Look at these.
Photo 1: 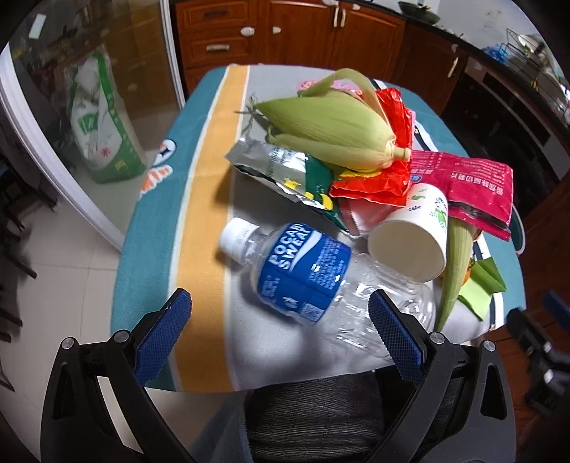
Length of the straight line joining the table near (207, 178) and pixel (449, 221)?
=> 276 mm.
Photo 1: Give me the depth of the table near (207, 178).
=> 236 mm.
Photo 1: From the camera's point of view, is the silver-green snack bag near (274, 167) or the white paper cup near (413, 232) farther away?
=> The silver-green snack bag.
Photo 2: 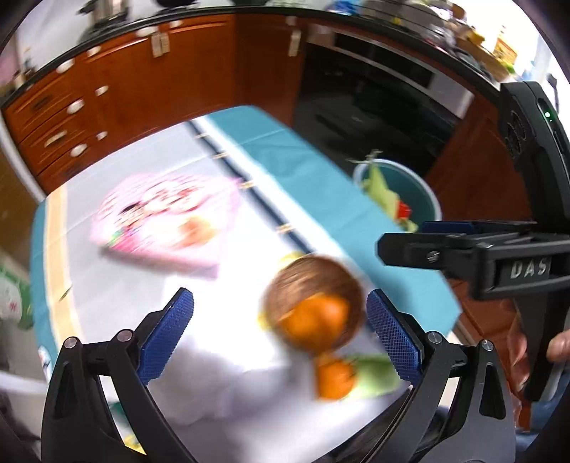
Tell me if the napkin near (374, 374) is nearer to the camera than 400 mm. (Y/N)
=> Y.
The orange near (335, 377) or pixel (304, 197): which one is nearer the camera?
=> The orange near (335, 377).
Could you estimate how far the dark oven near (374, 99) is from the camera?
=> 552 mm.
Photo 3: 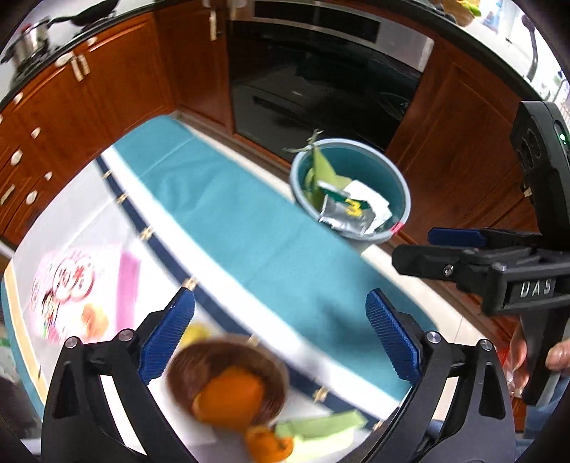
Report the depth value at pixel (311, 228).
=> 261 mm.
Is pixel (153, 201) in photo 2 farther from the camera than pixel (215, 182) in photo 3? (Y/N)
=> N.
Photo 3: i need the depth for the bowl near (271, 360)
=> 157 mm.
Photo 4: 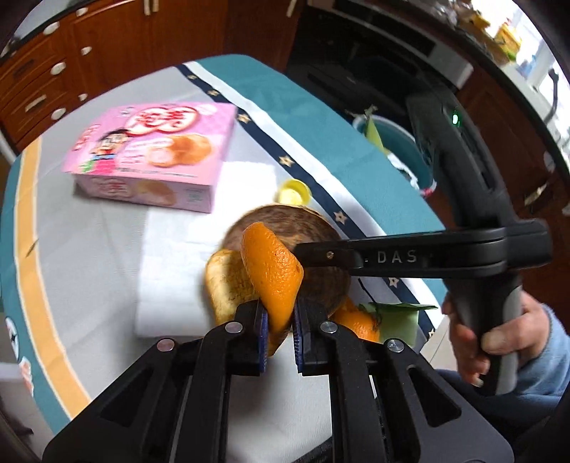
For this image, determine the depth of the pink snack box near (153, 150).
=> 160 mm.
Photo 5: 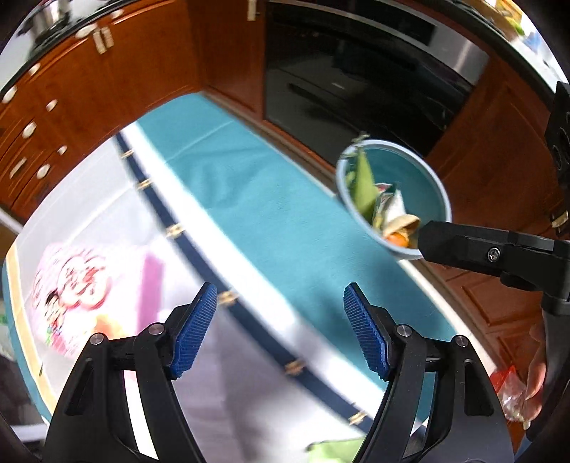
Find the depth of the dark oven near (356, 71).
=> 410 mm.
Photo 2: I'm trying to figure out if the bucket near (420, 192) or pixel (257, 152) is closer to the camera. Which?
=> Pixel (257, 152).
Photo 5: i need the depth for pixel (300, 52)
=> 472 mm.
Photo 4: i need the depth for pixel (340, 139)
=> 287 mm.
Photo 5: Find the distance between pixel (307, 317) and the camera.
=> 191 mm.
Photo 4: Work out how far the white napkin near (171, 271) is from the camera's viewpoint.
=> 167 mm.
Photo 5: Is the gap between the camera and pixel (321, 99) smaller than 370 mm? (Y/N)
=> N.
